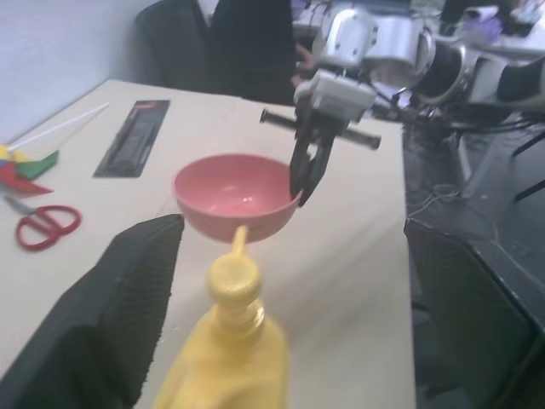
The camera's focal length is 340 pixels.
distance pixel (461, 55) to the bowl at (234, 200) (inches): 10.9
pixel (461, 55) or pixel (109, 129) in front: pixel (461, 55)
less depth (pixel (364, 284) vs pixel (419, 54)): pixel (419, 54)
